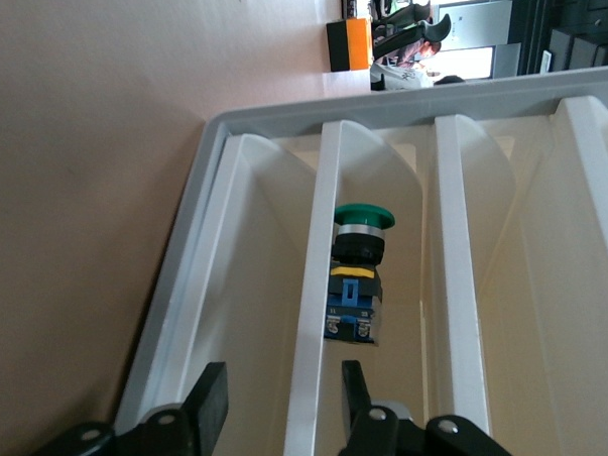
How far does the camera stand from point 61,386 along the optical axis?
15.1 centimetres

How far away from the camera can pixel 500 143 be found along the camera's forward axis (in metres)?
0.24

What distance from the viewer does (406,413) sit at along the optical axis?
0.884 ft

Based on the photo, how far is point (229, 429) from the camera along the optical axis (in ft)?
0.74

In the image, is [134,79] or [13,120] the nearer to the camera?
[13,120]

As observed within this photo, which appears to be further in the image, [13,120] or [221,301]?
[221,301]

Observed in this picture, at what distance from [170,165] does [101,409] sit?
0.417 feet

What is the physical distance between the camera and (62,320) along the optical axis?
0.15 m

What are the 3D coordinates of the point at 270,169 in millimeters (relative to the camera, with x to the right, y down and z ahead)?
(-22, -39, 266)

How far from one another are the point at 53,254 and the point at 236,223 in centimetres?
10.7

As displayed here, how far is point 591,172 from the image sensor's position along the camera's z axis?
0.611 ft

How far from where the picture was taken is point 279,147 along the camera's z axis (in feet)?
0.85

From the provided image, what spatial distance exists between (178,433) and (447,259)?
13.6 centimetres

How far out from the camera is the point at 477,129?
23.0 cm

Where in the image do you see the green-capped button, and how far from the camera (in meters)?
(354,275), 0.209 meters

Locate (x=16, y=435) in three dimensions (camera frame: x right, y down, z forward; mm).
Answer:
(-99, 71, 134)

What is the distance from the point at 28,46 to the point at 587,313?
259 millimetres

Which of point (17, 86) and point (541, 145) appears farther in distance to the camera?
point (541, 145)
